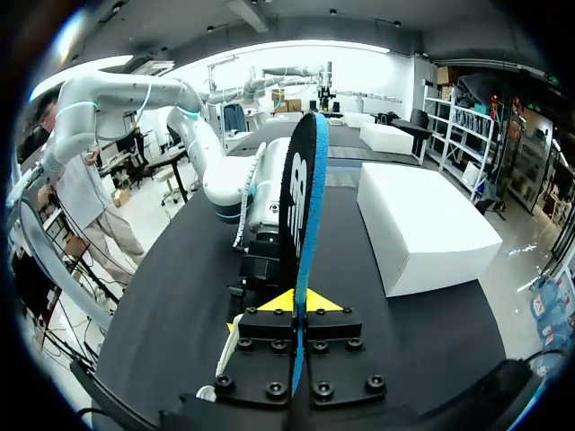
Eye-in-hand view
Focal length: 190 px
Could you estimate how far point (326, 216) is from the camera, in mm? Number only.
576

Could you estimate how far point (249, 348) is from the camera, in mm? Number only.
67

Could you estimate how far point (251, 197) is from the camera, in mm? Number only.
343

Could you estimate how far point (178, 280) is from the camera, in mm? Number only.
383

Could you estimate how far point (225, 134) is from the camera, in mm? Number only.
2233

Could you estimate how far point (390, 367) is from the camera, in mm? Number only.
226

